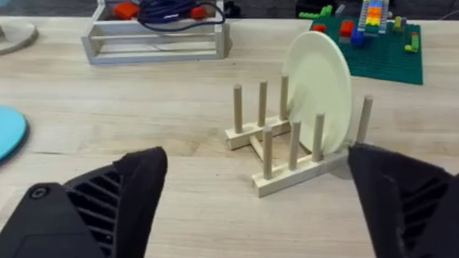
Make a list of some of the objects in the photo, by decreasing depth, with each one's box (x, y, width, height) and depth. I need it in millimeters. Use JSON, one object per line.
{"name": "colorful lego model", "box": [404, 32, 15, 22], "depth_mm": 541}
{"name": "green lego baseplate", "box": [312, 16, 111, 69], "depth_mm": 540}
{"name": "wooden mug stand", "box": [225, 76, 147, 122], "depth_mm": 413}
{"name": "cream plate", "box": [283, 32, 68, 122], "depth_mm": 348}

